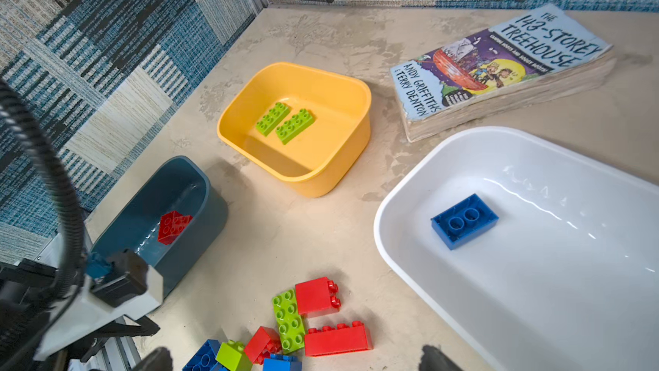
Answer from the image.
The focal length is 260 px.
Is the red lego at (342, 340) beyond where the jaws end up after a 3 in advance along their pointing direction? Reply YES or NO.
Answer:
YES
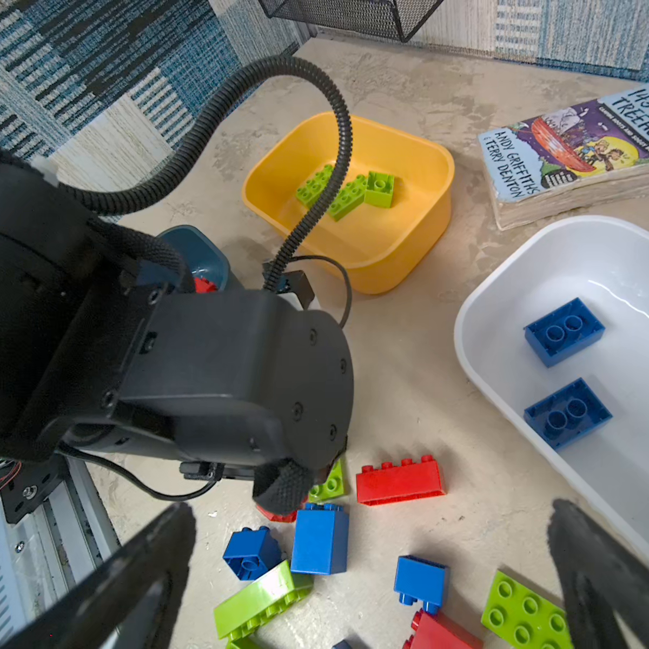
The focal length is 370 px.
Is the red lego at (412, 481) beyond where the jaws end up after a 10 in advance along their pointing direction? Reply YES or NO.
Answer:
NO
